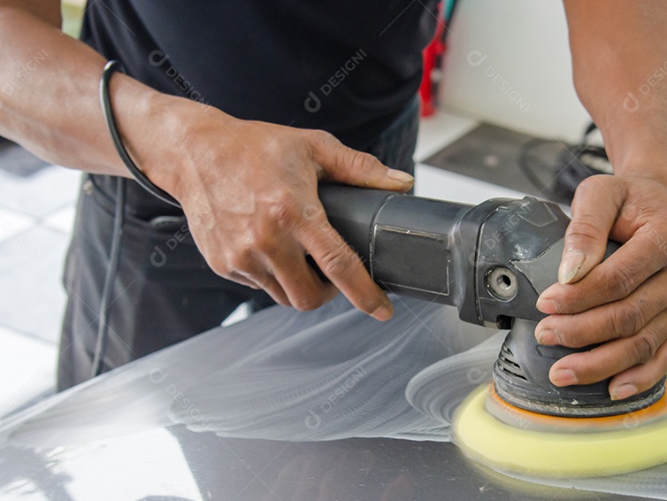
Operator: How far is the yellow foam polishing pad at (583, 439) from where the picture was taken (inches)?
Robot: 33.6in
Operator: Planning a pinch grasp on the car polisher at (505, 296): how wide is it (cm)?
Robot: 15.6cm
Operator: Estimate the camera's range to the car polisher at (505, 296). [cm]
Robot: 84.0cm
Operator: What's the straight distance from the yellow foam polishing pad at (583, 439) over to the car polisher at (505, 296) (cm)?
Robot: 10.6cm
